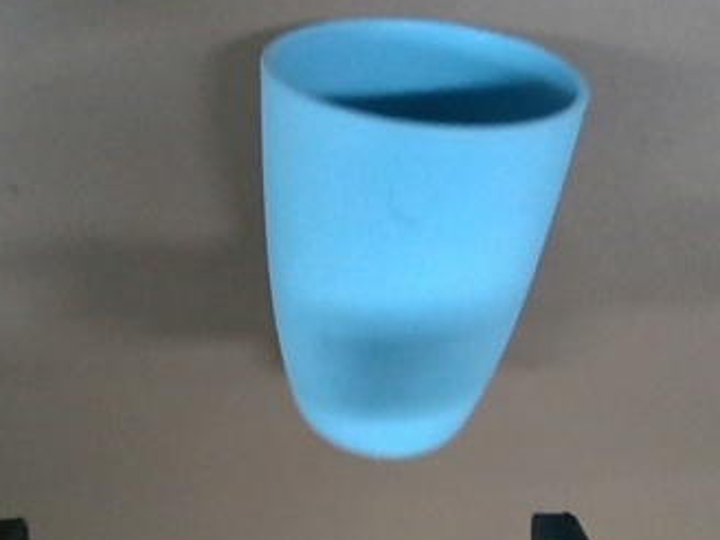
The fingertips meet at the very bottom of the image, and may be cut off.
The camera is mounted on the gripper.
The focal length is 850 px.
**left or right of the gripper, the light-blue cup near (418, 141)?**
right

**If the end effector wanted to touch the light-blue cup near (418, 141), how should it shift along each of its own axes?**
right: 2.9 centimeters, up: 7.4 centimeters and forward: 3.4 centimeters

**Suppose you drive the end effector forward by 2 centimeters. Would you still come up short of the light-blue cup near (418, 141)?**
yes

